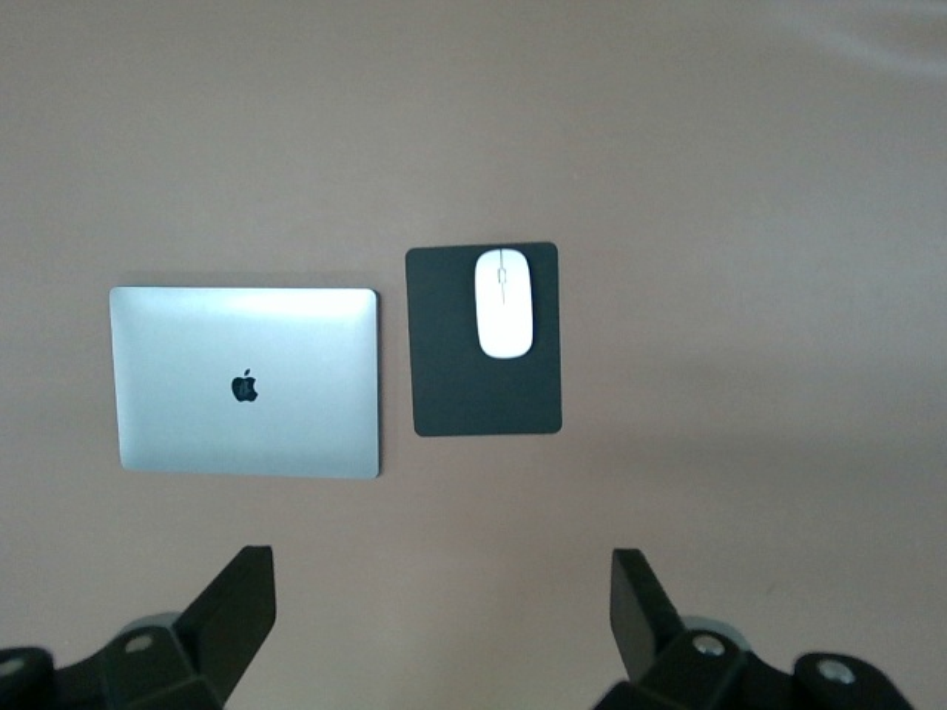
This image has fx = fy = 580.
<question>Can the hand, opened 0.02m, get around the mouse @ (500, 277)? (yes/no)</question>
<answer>No</answer>
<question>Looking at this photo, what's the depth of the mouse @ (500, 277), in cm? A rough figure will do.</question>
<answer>60cm</answer>
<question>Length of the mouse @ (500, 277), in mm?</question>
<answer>116mm</answer>
